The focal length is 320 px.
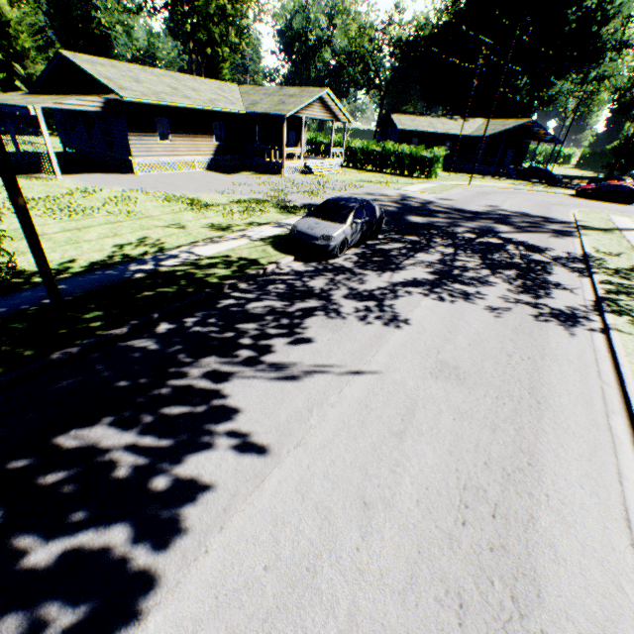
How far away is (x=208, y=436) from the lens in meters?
4.58

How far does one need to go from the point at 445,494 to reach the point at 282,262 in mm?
7889

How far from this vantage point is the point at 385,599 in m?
3.14

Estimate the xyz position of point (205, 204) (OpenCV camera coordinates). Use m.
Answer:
(-5.73, -5.79, 16.31)

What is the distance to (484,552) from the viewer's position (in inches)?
141

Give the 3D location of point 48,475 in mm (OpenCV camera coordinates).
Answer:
(-3332, 1958, 3928)

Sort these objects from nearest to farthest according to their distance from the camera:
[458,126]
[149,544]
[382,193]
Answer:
1. [149,544]
2. [382,193]
3. [458,126]

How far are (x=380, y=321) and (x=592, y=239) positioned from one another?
15.7 metres

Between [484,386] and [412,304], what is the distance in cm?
317

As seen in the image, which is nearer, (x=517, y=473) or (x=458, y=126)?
(x=517, y=473)

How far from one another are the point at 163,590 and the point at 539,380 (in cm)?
684

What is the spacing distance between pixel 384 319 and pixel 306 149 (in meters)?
38.3

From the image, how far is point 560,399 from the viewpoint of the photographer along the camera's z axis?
586cm

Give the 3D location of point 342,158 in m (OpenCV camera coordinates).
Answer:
(2.71, -17.04, 33.97)

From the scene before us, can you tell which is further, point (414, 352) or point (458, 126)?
point (458, 126)

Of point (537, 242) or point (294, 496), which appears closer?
point (294, 496)

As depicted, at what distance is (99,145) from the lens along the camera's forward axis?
75.6 ft

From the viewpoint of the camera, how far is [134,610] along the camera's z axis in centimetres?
293

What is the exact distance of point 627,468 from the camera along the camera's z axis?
4.71 metres

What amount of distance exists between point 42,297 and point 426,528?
8.86 metres

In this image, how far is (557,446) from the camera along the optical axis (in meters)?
4.94

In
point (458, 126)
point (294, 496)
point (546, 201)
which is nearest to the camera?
point (294, 496)

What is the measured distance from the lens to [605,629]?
122 inches
